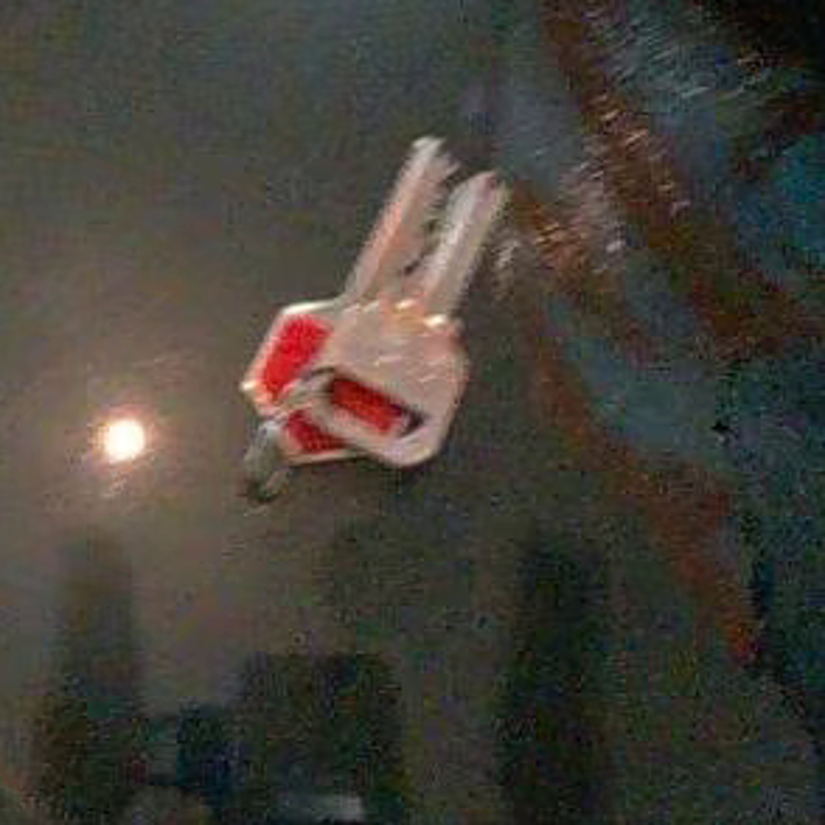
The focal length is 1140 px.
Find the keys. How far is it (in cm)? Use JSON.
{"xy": [357, 354], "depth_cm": 15.2}
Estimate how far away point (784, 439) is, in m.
0.090
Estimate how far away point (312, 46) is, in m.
0.207
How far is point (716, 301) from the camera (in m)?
0.168
